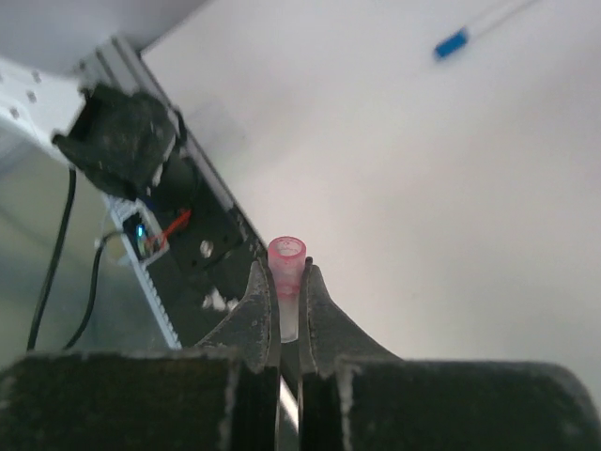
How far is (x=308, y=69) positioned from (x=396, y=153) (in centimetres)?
15.8

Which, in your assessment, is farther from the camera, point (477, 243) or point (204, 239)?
point (204, 239)

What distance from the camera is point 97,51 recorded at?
0.595 metres

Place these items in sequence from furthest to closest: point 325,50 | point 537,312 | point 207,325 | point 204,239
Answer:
point 325,50
point 204,239
point 207,325
point 537,312

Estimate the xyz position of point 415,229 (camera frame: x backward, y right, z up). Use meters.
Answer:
(-0.370, 0.104, -0.004)

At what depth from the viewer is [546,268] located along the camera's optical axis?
0.328 m

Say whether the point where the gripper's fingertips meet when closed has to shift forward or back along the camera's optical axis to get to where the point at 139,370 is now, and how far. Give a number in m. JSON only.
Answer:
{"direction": "back", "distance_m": 0.116}

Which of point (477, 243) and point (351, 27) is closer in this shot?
point (477, 243)

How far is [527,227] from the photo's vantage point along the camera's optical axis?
343 mm

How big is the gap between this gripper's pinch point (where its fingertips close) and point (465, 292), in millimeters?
239

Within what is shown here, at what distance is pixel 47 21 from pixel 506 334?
2.159ft

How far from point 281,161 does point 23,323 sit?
349 millimetres

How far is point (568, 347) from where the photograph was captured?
0.305m

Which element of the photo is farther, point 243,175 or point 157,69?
point 157,69

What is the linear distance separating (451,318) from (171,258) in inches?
10.96

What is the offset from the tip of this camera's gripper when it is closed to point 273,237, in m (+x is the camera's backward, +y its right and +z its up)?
(-0.258, -0.024, 0.005)

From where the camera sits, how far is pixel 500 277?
335 mm

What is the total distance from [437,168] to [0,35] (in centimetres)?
57.4

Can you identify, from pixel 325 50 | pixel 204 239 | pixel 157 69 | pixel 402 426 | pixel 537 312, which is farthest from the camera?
pixel 157 69

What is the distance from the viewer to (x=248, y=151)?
0.455 meters

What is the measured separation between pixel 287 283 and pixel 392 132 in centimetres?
32.4

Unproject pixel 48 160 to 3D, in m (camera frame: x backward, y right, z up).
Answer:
(-0.546, -0.346, 0.090)

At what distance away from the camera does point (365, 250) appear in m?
0.376

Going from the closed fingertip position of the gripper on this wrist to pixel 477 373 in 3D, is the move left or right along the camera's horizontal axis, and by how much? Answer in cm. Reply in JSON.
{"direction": "right", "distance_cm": 1.8}

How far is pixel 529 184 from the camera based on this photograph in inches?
14.01

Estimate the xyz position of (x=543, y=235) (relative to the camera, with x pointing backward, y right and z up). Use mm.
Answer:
(-338, 202, -8)

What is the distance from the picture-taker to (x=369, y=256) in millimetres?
373
